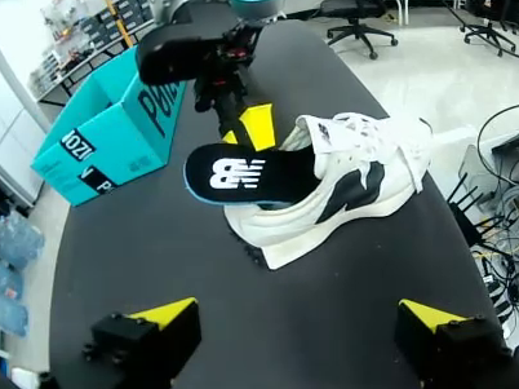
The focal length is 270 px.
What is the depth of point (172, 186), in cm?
43.2
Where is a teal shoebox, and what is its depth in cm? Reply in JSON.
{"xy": [111, 135], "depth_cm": 37.1}
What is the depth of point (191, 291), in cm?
32.1
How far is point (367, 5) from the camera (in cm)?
165.7
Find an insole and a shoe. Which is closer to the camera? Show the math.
Insole: at (226, 173), depth ≈ 23.0 cm
Shoe: at (372, 163), depth ≈ 28.1 cm
Compare the depths: 23.0 < 28.1
Closer to the camera: insole
